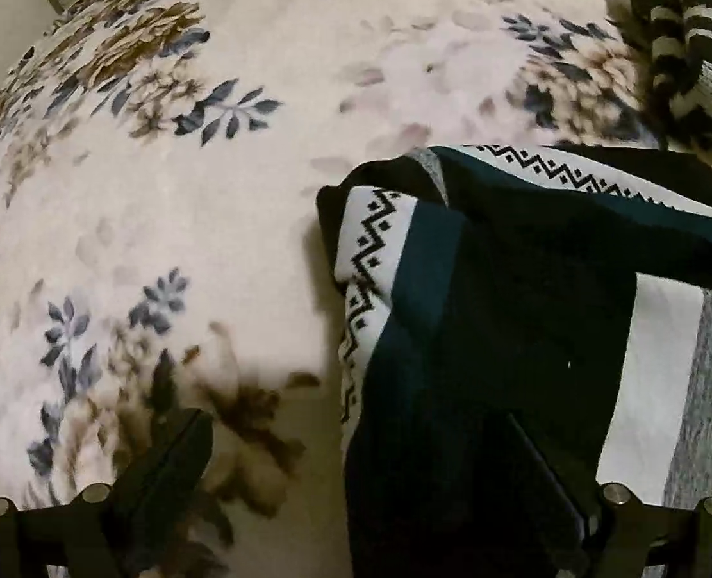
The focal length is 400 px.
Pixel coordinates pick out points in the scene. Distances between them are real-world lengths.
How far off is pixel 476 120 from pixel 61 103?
0.396 m

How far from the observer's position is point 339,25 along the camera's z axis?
9.50 inches

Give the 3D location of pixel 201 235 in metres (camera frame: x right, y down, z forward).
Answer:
(-0.077, -0.027, 0.185)

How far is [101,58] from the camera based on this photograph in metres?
0.308

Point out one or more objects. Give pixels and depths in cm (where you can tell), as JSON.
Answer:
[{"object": "black-and-white roll", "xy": [703, 40]}, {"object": "striped sweater", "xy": [555, 277], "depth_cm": 12.6}, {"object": "flowered blanket", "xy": [222, 187], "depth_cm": 19.5}]

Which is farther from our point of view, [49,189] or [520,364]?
[49,189]

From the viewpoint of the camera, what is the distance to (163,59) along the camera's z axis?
0.270 meters

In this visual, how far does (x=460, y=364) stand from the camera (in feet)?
0.374

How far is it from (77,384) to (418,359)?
0.581 ft

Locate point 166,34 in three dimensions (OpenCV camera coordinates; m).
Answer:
(-0.183, -0.250, 0.292)

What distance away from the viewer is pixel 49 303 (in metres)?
0.190

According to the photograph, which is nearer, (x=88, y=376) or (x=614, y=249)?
(x=614, y=249)

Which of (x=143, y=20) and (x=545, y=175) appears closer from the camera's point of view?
(x=545, y=175)

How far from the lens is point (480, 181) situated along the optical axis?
0.463ft

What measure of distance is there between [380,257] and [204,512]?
123mm

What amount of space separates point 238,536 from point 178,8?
47.4 centimetres

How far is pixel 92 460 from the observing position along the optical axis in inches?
5.86

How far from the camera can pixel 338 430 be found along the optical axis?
139 mm
